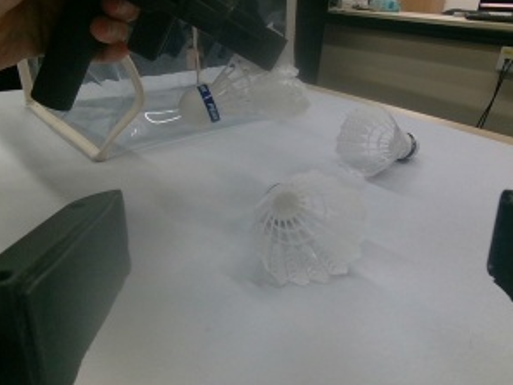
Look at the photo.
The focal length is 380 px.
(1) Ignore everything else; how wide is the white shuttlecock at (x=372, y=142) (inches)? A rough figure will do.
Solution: around 2 in
